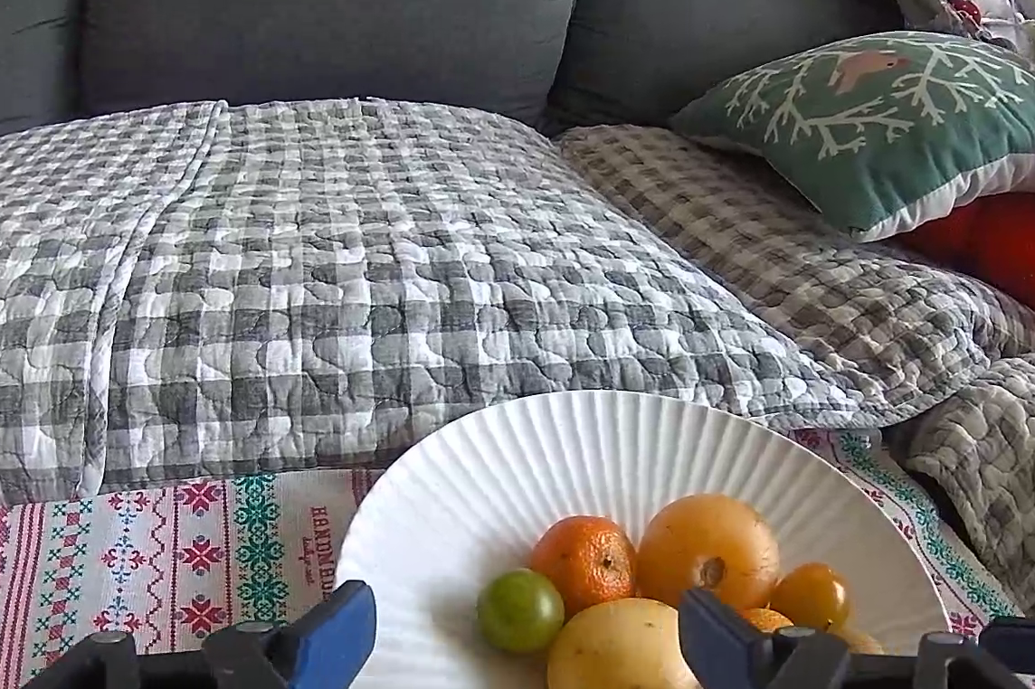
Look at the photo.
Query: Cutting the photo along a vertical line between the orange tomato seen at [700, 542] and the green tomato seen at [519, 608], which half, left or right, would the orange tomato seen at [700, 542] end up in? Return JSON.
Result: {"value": "right"}
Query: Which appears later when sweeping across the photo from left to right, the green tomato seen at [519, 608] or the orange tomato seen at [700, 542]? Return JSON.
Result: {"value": "the orange tomato"}
